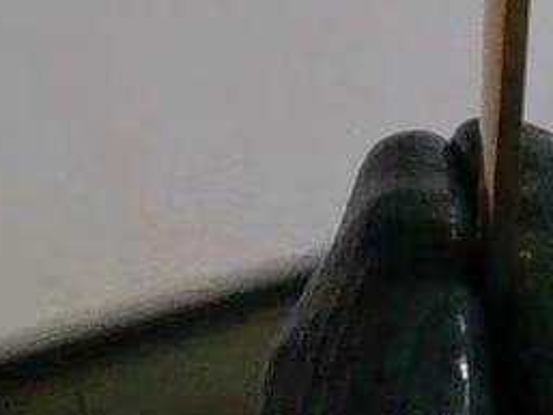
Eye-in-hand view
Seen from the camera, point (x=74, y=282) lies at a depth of 20 centimeters.
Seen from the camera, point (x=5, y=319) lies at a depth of 19 centimeters.
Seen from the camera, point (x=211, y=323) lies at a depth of 19 centimeters.
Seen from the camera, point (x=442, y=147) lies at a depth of 9 centimeters.
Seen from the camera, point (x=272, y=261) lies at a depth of 20 centimeters.
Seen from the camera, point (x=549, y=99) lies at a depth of 25 centimeters.
